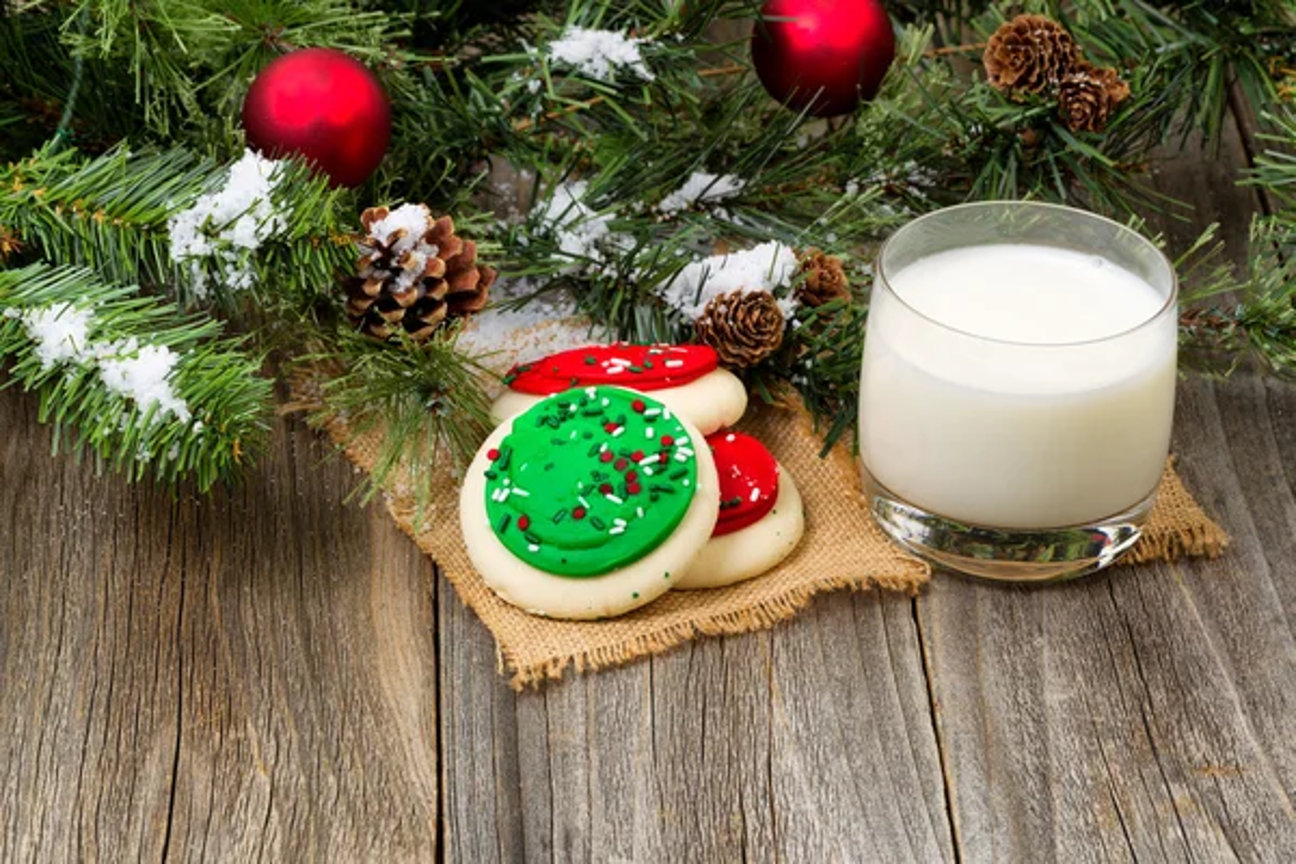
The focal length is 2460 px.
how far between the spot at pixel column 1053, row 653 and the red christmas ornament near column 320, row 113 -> 0.274 m
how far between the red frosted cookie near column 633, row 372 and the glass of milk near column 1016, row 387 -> 0.133 m
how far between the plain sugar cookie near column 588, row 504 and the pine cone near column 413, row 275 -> 0.094 m
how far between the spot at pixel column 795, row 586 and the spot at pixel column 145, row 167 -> 0.236 m
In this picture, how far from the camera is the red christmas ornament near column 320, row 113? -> 0.750 m
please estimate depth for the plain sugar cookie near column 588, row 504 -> 0.729 m
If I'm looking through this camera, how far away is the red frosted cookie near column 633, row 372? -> 0.766 m
